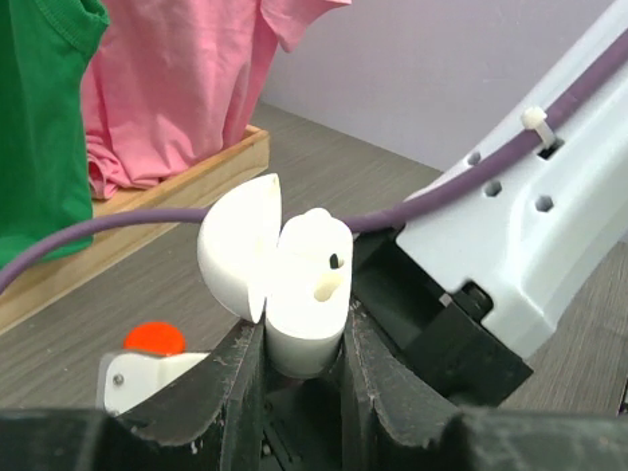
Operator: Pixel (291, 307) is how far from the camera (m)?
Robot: Roughly 0.126 m from the viewpoint.
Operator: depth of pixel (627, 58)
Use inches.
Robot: Pixel (627, 58) sits about 6.7 in away.
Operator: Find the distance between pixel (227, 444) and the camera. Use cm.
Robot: 8.0 cm.
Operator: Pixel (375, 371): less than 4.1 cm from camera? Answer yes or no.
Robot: no
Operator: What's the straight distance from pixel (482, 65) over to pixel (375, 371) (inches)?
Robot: Best guess: 29.2 in.
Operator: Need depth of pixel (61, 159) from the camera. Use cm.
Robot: Depth: 38.0 cm.
